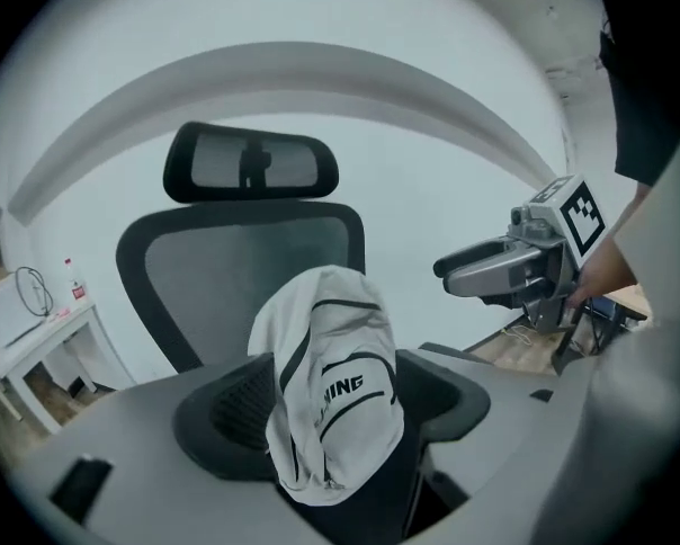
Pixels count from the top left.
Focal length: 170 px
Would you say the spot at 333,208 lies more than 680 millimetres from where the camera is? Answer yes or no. no
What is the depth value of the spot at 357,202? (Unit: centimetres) 52.0 centimetres
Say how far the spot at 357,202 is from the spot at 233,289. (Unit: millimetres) 433 millimetres
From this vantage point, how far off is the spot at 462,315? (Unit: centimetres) 74.1 centimetres
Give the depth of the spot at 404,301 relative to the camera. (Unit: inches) 25.1 inches
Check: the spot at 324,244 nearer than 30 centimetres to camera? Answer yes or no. no
